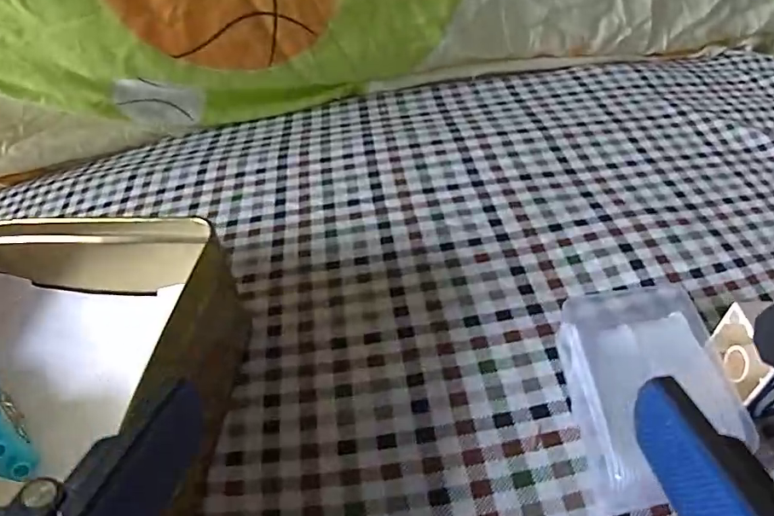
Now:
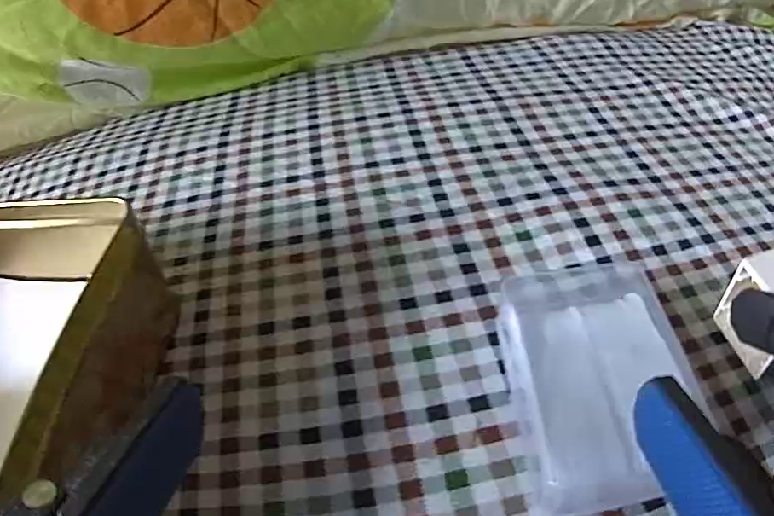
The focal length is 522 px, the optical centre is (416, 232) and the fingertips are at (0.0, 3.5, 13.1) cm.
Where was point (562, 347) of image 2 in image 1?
[616, 360]
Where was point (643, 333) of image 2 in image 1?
[689, 348]
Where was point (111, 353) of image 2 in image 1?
[197, 365]
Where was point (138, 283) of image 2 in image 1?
[221, 299]
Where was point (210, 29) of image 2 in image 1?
[268, 54]
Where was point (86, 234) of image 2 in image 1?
[162, 250]
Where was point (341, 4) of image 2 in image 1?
[394, 34]
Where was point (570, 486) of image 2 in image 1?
[628, 483]
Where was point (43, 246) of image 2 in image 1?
[111, 261]
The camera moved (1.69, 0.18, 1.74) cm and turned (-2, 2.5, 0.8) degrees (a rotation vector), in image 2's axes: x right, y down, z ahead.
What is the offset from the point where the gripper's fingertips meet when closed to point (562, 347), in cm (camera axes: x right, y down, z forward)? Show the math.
Match in image 1: (616, 360)
Lens distortion: too large to triangulate
Estimated depth ≈ 15.0 cm
Right of the camera ≈ 4.4 cm
Down from the camera ≈ 3.5 cm
Offset = (right, down, depth) − fingertips = (4.4, 3.5, 15.0) − (0.0, 3.5, 13.1) = (4.4, 0.0, 1.9) cm
Between the fingers? no
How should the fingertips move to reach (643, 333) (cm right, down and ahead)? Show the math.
Match in image 1: (689, 348)
Lens distortion: too large to triangulate
Estimated depth ≈ 15.1 cm
Right of the camera ≈ 7.1 cm
Down from the camera ≈ 3.2 cm
Offset = (right, down, depth) − fingertips = (7.1, 3.2, 15.1) − (0.0, 3.5, 13.1) = (7.1, -0.3, 2.0) cm
Between the fingers? no
